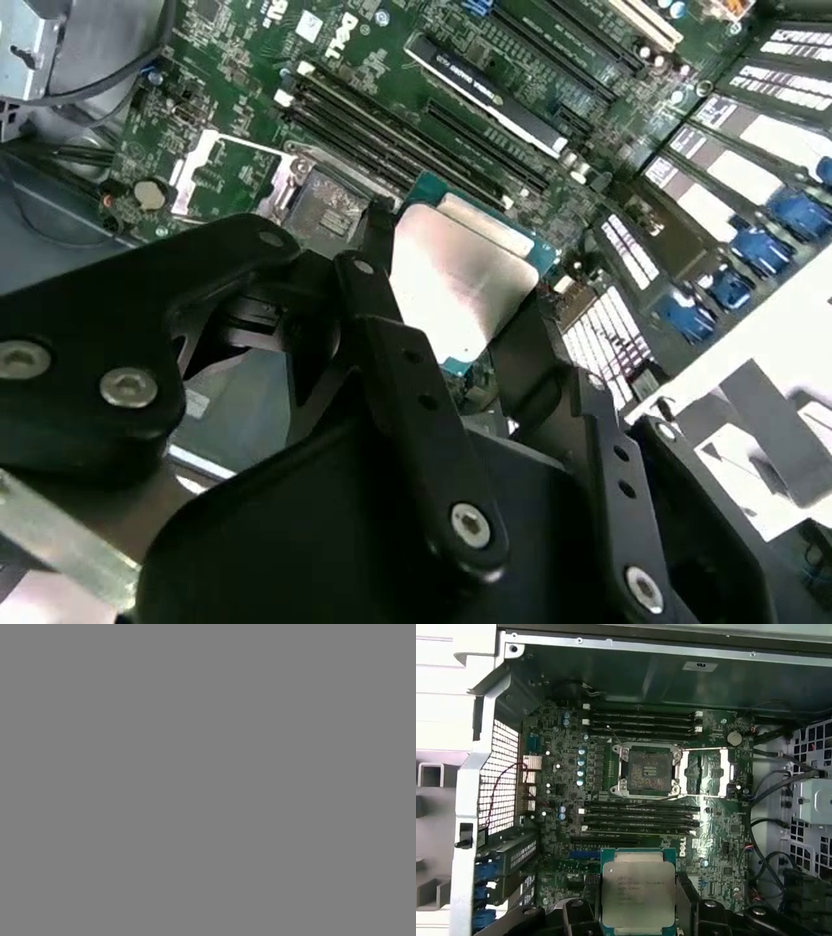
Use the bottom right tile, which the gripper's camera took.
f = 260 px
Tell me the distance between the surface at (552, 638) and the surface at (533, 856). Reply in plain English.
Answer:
About 23.9 cm apart.
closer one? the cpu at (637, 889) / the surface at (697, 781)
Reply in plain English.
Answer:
I'd say the cpu at (637, 889).
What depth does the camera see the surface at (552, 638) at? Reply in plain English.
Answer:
19.8 cm, roughly.
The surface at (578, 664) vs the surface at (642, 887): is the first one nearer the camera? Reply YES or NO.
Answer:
NO.
